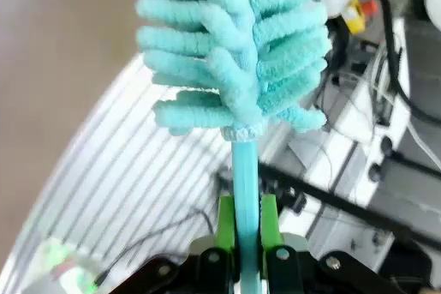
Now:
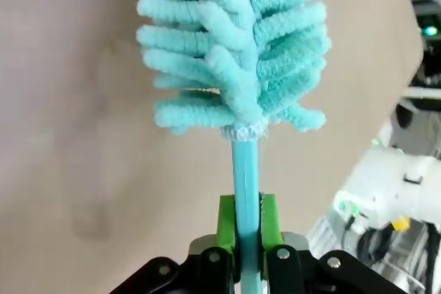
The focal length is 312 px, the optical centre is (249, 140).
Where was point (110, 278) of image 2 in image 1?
out of view
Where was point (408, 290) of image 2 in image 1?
[371, 103]
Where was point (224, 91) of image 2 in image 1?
moved
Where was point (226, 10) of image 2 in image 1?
moved
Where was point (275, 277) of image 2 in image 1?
on the gripper
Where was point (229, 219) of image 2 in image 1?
on the gripper
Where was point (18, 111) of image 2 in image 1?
out of view
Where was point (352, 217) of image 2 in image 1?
out of view
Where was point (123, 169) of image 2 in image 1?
out of view
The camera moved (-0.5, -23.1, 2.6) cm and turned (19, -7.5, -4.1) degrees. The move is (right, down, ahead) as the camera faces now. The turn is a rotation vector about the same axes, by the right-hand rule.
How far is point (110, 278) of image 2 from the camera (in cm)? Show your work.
Same point in image 1: out of view, so can't triangulate
Depth by eye ≈ 20.9 cm
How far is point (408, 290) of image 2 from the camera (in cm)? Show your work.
Same point in image 1: (371, 103)
Lens distortion: too large to triangulate
Depth by eye ≈ 72.7 cm
